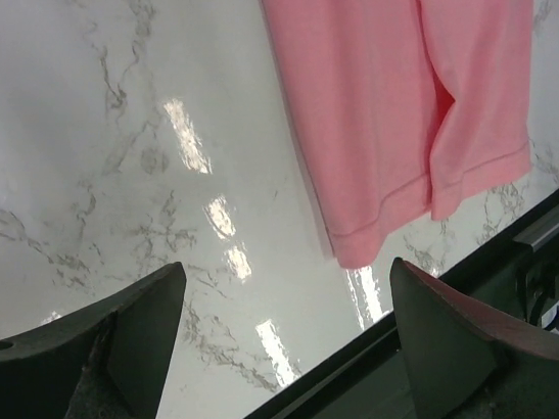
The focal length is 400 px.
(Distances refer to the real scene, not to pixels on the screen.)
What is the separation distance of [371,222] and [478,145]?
0.116 metres

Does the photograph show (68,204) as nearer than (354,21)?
Yes

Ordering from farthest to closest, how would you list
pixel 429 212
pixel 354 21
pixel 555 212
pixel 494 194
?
pixel 555 212 > pixel 494 194 > pixel 429 212 > pixel 354 21

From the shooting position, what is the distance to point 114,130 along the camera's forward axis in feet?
0.580

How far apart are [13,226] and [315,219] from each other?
0.150m

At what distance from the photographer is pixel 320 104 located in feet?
0.732

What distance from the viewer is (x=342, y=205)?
0.227 m

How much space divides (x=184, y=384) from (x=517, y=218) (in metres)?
0.306

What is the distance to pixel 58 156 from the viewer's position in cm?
16.8

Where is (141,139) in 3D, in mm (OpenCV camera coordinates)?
(-62, -31, 183)

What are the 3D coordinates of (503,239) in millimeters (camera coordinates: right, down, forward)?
(205, 28, 358)

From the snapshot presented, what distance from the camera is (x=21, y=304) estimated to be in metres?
0.173

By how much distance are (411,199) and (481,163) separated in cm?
7.3

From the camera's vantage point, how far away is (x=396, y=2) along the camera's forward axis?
23.3cm

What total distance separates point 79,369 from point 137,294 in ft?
0.109

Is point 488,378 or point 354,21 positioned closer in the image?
point 488,378

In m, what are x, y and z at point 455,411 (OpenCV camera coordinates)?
(0.041, 0.047, 0.090)

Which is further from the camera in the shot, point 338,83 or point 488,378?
point 338,83

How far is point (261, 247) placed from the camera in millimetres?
225

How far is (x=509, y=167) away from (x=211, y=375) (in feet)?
0.865

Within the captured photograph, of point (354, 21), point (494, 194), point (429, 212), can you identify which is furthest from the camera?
point (494, 194)

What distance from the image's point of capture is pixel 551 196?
0.383 meters

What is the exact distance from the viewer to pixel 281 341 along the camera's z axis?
247 millimetres
